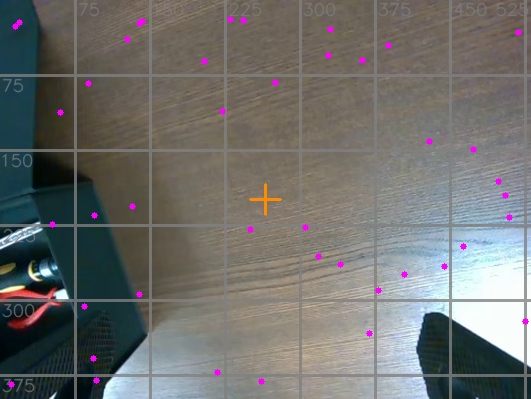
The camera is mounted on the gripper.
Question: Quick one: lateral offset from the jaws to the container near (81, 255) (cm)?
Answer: It comes to 17.8 cm left.

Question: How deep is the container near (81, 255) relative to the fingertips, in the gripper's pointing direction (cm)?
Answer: About 21.5 cm, forward only.

